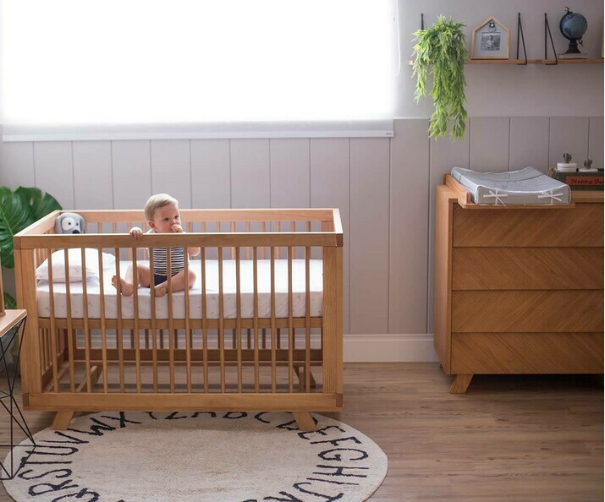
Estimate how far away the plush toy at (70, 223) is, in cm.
315.2
